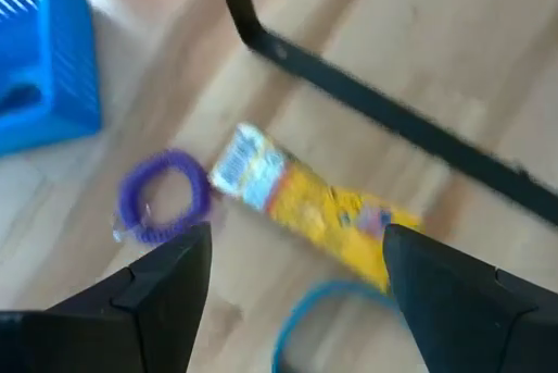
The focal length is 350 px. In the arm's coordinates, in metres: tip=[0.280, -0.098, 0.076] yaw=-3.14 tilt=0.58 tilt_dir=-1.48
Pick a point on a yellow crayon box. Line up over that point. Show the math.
Yellow crayon box: at (341, 216)
Spot straight below the gripper: (291, 249)
Gap right in the image ≈ 0.022 m
Gap up in the image ≈ 0.013 m
Image right, in the arm's axes = (cos(yaw), sin(yaw)) = (cos(-3.14), sin(-3.14)) = (-1.000, -0.002)
Image up, in the arm's axes = (-sin(yaw), cos(yaw)) = (0.002, -1.000)
Move = gap right * image right + gap up * image up = 0.022 * (-1.000, -0.002) + 0.013 * (0.002, -1.000) = (-0.022, -0.013) m
Goal = tip + move = (0.280, -0.098) + (-0.022, -0.013) = (0.258, -0.111) m
Distance to move = sqrt((-0.022)^2 + (-0.013)^2) = 0.026 m
Lined up before moving (within 0.02 m)? 0.026 >= 0.02, so no
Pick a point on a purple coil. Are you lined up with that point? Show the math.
Purple coil: at (172, 159)
Spot straight below the gripper: (291, 249)
Gap right in the image ≈ -0.065 m
Gap up in the image ≈ 0.048 m
Image right, in the arm's axes = (cos(yaw), sin(yaw)) = (cos(-3.14), sin(-3.14)) = (-1.000, -0.002)
Image up, in the arm's axes = (-sin(yaw), cos(yaw)) = (0.002, -1.000)
Move = gap right * image right + gap up * image up = -0.065 * (-1.000, -0.002) + 0.048 * (0.002, -1.000) = (0.065, -0.048) m
Goal = tip + move = (0.280, -0.098) + (0.065, -0.048) = (0.345, -0.146) m
Distance to move = sqrt(0.065^2 + (-0.048)^2) = 0.081 m
Lined up (within 0.02 m)? 0.081 >= 0.02, so no
